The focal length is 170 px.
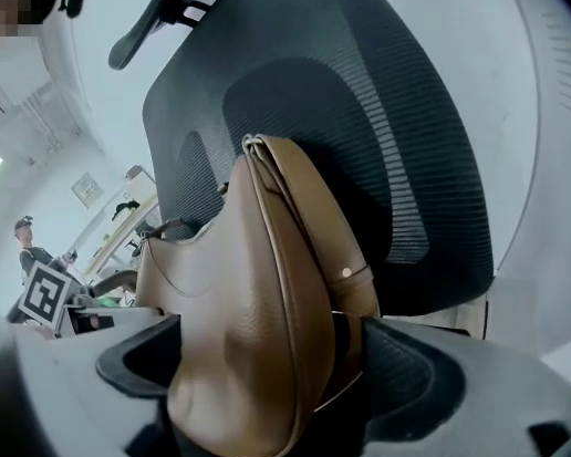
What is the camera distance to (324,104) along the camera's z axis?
4.23 inches

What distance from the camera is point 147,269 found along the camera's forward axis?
180 millimetres

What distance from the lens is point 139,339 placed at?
46 millimetres

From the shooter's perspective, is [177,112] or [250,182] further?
[177,112]

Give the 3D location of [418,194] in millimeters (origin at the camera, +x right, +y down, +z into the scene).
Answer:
(85, -22, 93)

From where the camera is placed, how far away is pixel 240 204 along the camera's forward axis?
101mm

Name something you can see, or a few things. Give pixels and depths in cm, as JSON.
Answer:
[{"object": "bag", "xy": [258, 323], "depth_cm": 7.8}]

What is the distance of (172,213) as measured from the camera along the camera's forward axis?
10.43 inches

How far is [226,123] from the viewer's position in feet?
0.53

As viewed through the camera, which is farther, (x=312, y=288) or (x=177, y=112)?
(x=177, y=112)

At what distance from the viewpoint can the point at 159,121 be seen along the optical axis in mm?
255

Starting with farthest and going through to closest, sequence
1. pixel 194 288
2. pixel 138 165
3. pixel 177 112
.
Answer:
pixel 138 165
pixel 177 112
pixel 194 288

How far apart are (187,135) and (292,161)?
0.666ft

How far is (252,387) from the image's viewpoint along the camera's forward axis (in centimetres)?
6.9

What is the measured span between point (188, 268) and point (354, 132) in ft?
0.56

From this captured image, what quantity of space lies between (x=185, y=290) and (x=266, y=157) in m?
0.13

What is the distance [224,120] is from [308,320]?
0.20m

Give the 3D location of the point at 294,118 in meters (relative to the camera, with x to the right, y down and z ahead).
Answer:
(0.009, -0.088, 0.122)
